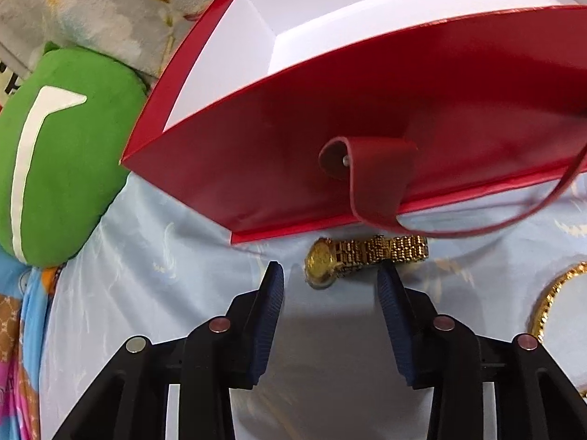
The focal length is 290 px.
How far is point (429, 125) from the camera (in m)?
0.088
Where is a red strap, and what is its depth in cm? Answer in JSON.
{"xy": [383, 182], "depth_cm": 8.8}
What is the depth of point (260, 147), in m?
0.100
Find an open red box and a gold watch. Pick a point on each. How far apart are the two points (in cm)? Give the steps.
Open red box: at (421, 109), depth ≈ 8.3 cm
Gold watch: at (365, 252), depth ≈ 12.5 cm
Gap in the image plane ≈ 5.2 cm
Depth gap = 12.5 - 8.3 = 4.2 cm
Distance = √(gap in the image plane² + depth gap²) = √(5.2² + 4.2²) = 6.7 cm
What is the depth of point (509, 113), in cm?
8.1
